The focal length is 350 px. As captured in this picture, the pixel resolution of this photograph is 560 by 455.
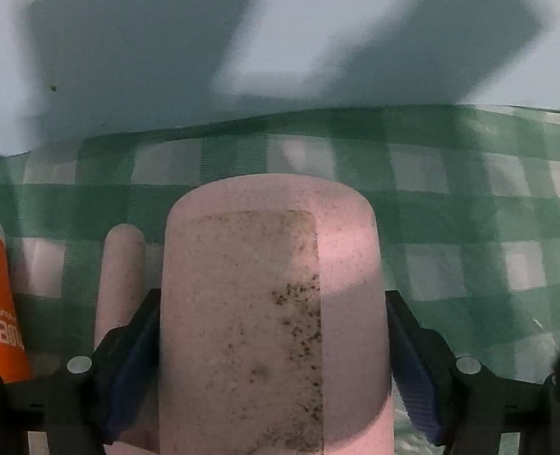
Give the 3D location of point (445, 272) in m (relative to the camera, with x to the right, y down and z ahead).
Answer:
(0.085, 0.024, 0.168)

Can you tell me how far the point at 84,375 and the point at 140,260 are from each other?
2.89 inches

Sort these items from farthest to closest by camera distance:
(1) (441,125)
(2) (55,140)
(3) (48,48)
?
(1) (441,125) > (2) (55,140) > (3) (48,48)

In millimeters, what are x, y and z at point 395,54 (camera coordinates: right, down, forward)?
(56, -81, 147)

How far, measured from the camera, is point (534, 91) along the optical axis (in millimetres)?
184

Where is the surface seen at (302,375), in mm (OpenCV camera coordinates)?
(5, 32, 72)

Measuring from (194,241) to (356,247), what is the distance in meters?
0.041

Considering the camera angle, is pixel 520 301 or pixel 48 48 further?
pixel 520 301

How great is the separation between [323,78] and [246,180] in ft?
0.319

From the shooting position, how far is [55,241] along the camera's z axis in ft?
0.497

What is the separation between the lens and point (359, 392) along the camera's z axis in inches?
3.01

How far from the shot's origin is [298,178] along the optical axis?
0.093m

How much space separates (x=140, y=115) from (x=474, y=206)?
0.188 meters

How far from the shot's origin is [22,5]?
0.080 meters

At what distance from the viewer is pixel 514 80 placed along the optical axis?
17.2 centimetres

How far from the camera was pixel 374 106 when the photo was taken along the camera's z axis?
0.188 metres

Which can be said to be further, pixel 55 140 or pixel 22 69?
pixel 55 140

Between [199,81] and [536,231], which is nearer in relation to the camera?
[199,81]

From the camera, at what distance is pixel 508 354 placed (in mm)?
158

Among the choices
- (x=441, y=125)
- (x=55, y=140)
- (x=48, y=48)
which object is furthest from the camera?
(x=441, y=125)

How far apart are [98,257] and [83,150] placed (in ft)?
0.197

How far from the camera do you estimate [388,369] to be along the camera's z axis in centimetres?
9.1

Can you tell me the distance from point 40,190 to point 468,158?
0.246 m
